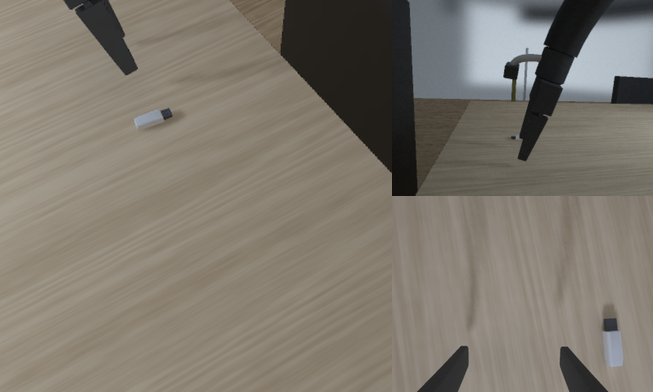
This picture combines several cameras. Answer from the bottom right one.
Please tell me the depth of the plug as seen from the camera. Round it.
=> 18 centimetres
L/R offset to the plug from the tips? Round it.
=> Right: 9 centimetres
